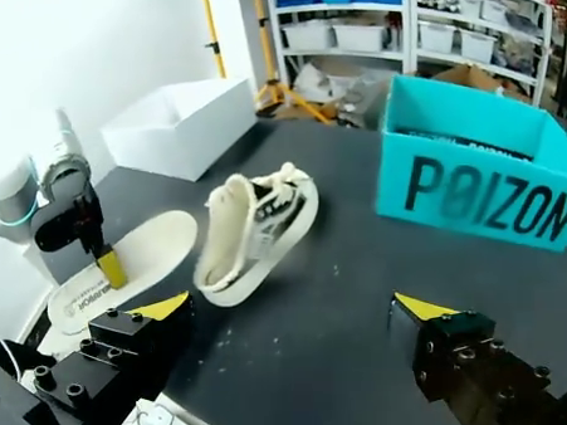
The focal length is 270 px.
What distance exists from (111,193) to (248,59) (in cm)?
201.5

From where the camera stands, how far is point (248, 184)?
335mm

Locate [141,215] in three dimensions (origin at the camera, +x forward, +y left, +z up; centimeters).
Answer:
(52.2, 31.0, -0.8)

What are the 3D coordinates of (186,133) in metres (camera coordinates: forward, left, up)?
(0.519, 0.206, 0.164)

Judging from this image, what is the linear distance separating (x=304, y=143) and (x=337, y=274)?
0.360 metres

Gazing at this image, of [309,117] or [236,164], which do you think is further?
[309,117]

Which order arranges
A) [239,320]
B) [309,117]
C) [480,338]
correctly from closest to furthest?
[480,338], [239,320], [309,117]

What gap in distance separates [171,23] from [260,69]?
39.16 inches

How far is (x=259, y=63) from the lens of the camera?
87.01 inches

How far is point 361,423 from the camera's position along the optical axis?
21.5cm

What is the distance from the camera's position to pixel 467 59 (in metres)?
1.419

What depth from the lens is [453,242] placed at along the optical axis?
360 mm

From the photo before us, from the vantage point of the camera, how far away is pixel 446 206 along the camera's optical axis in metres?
0.350

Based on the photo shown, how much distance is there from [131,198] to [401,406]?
0.669 m

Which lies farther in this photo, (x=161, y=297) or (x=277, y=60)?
(x=277, y=60)

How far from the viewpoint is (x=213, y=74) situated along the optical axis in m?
2.089

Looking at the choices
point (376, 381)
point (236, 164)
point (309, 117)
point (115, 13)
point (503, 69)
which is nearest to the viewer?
point (376, 381)

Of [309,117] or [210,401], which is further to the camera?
[309,117]

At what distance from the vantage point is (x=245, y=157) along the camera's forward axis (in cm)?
61.4

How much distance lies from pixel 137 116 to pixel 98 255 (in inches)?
26.05

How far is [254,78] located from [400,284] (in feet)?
7.846

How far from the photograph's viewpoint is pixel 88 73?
3.768 ft

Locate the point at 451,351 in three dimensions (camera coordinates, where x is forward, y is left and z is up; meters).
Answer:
(0.061, -0.051, -0.043)
